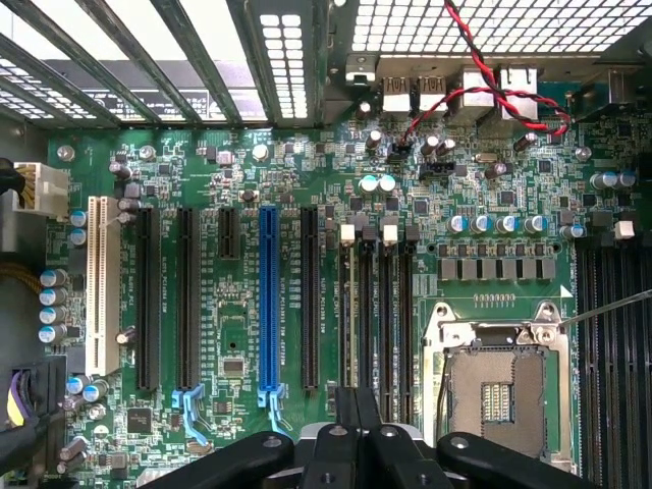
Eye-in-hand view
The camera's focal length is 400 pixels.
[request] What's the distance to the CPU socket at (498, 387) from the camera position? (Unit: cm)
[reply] approximately 20.6cm
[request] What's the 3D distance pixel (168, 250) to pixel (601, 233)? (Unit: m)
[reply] approximately 0.216m
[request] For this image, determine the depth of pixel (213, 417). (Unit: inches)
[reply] approximately 8.0in
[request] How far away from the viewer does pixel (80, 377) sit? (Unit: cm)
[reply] approximately 19.8cm
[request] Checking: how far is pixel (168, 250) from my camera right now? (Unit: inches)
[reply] approximately 8.1in
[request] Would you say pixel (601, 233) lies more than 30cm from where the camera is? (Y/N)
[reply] N
